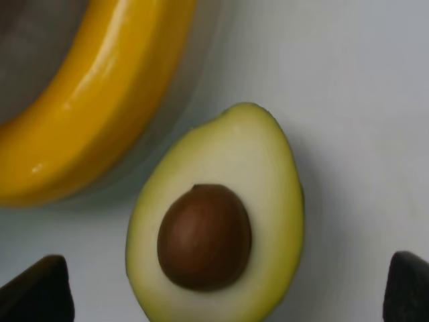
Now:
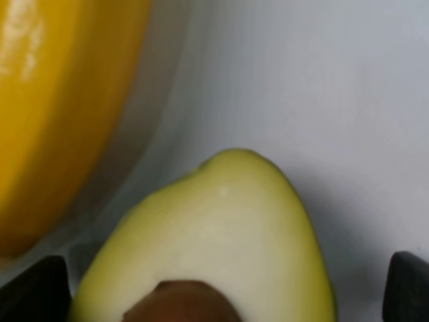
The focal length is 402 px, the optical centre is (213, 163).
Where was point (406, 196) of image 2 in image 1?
[364, 151]
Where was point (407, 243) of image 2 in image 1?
[365, 186]
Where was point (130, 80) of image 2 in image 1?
[179, 56]
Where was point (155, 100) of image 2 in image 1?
[191, 76]
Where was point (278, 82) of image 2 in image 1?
[276, 67]
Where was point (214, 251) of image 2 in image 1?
[229, 165]
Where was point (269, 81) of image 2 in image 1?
[270, 66]
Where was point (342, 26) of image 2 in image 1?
[320, 30]
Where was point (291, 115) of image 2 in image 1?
[284, 89]
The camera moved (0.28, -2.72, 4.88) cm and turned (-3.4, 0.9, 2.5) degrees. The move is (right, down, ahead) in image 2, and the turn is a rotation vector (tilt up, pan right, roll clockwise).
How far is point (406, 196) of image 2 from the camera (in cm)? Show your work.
In image 1: (364, 151)
Lens distortion: small
With the camera's turn undone = (364, 151) rotated by (3.4, -0.9, -2.5) degrees = (356, 121)
Disparity in y = 121 - 196 = -75 px
Pixels from centre = 121 - 163 = -42 px
Depth = (focal length · move down - pixels from centre · move ahead) / disparity = (402 · (-2.72) - (-42) · 4.88) / (-75) = (-1093.44 - (-204.96)) / (-75) = -888.48 / (-75) = 11.8 cm
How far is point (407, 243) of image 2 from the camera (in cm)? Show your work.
In image 1: (365, 186)
Lens distortion: small
With the camera's turn undone = (365, 186) rotated by (3.4, -0.9, -2.5) degrees = (358, 156)
Disparity in y = 156 - 243 = -87 px
Pixels from centre = 156 - 163 = -7 px
Depth = (focal length · move down - pixels from centre · move ahead) / disparity = (402 · (-2.72) - (-7) · 4.88) / (-87) = (-1093.44 - (-34.16)) / (-87) = -1059.28 / (-87) = 12.2 cm
